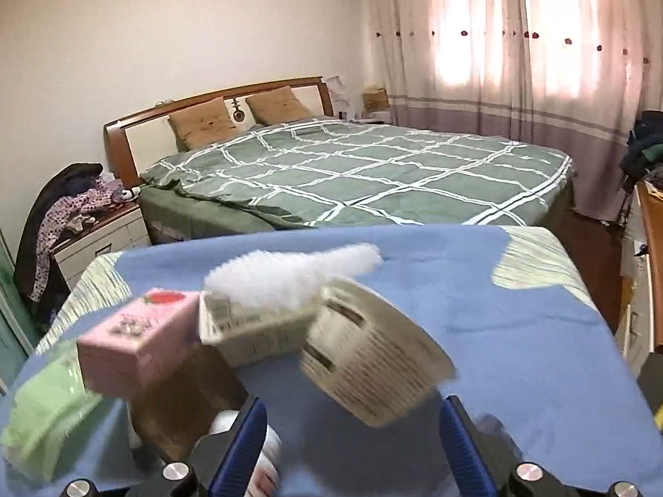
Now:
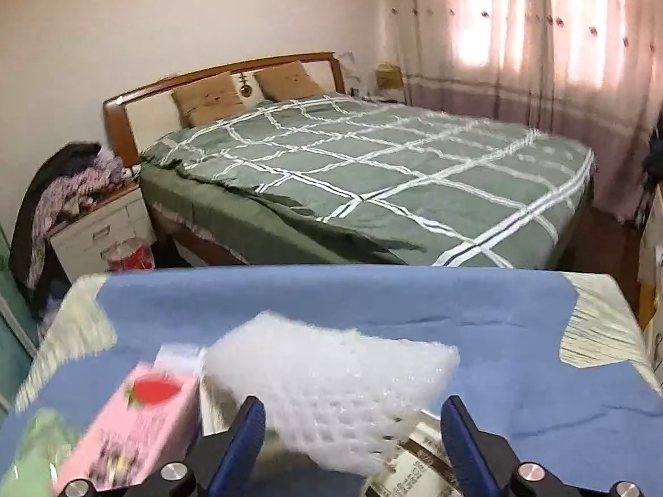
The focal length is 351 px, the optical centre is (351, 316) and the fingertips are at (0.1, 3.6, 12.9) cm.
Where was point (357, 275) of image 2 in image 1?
[325, 233]
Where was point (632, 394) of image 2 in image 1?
[565, 308]
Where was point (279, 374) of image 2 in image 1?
[259, 288]
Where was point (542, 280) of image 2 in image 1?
[480, 230]
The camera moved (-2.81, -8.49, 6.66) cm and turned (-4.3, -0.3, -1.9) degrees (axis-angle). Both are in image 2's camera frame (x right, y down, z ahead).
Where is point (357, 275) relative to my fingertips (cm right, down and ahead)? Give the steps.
Same point in image 1: (325, 233)
Lens distortion: small
Corrected for the turn = (325, 233) rotated by (4.3, 0.3, 1.9) degrees = (330, 204)
Shift in y = 204 - 275 = -71 px
Pixels from centre = 204 - 316 = -112 px
Depth = (focal length · move down - pixels from centre · move ahead) / shift = (351 · (-8.49) - (-112) · 6.66) / (-71) = (-2979.99 - (-745.92)) / (-71) = -2234.07 / (-71) = 31.5 cm
Right of the camera = (x - centre x) · depth / focal length = (357 - 351) · 31.5 / 351 = 0.5 cm
Down from the camera = (y - centre y) · depth / focal length = (275 - 316) · 31.5 / 351 = -3.7 cm
Offset = (right, down, depth) - fingertips = (0.5, -3.7, 31.5) - (0.1, 3.6, 12.9) = (0.4, -7.3, 18.6) cm
Between the fingers? no
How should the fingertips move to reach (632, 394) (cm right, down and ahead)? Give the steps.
Same point in image 1: (565, 308)
Lens distortion: too large to triangulate
Depth ≈ 21.0 cm
Right of the camera ≈ 22.8 cm
Down from the camera ≈ 6.3 cm
Offset = (right, down, depth) - fingertips = (22.8, 6.3, 21.0) - (0.1, 3.6, 12.9) = (22.7, 2.7, 8.1) cm
Between the fingers? no
